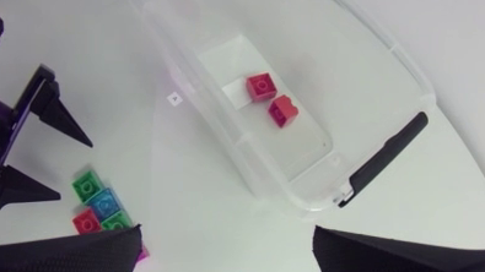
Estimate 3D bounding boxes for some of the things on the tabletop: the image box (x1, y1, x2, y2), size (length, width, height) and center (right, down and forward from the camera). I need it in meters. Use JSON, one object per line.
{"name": "green toy brick", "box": [72, 170, 103, 203], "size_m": [0.036, 0.031, 0.020], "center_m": [-0.193, 0.061, 0.308]}

